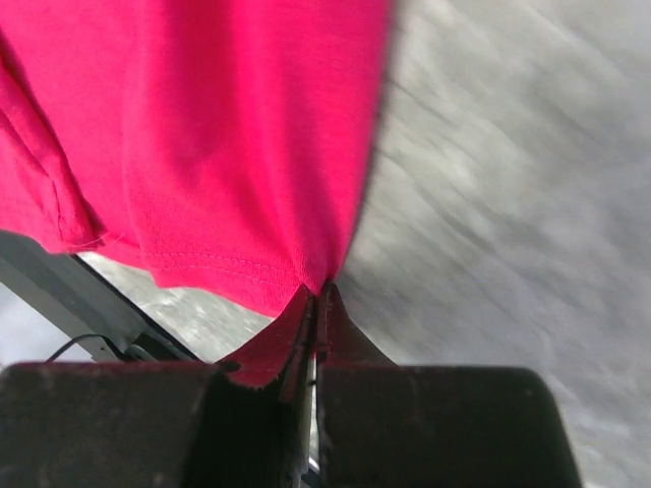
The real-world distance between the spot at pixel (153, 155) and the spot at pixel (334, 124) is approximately 6.4 cm.
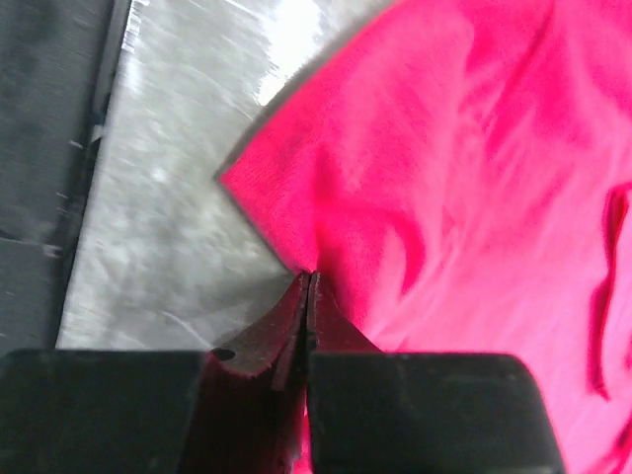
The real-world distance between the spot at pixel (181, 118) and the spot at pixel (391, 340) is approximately 12.1 cm.
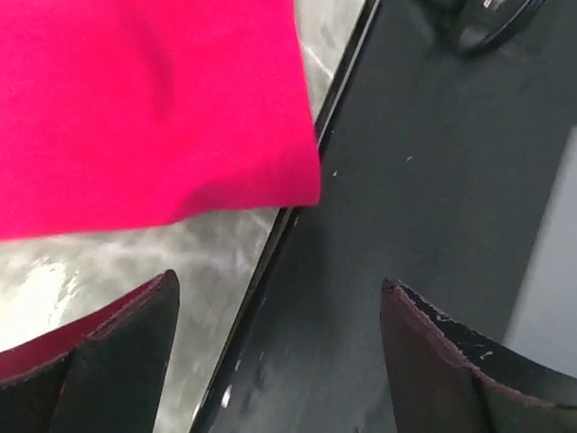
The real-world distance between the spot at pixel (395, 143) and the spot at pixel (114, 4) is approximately 13.2 cm.
